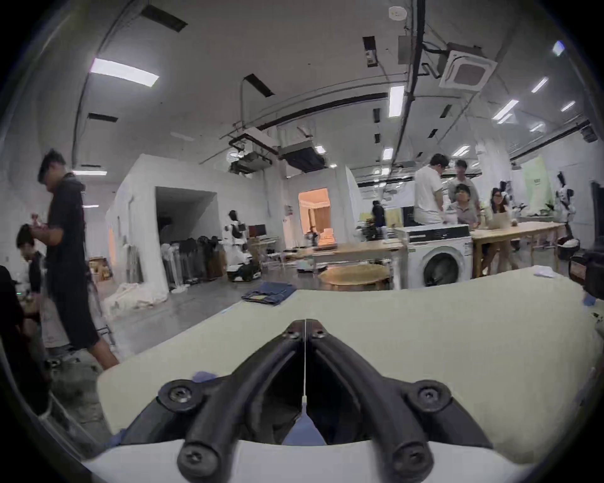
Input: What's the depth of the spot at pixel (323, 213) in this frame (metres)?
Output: 6.69
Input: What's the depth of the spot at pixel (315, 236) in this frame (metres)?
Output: 3.74
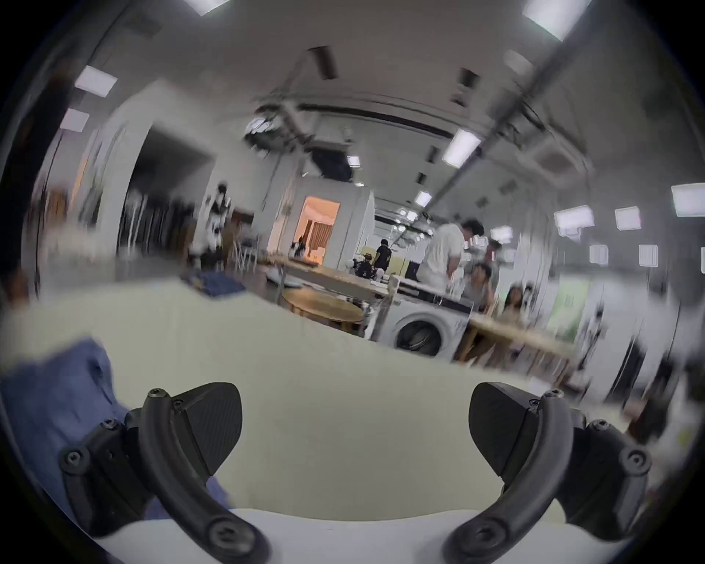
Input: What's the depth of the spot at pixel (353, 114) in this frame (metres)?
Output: 3.20
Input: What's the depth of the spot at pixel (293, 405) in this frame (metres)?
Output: 0.37
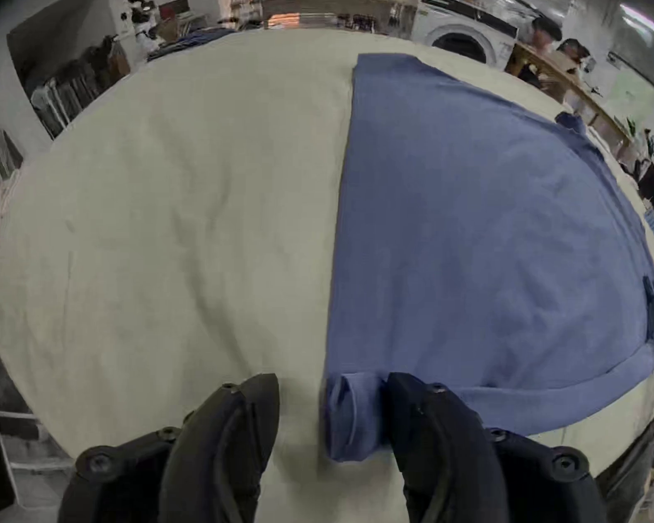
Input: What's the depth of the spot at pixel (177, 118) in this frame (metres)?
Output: 0.20
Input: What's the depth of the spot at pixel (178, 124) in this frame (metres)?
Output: 0.20
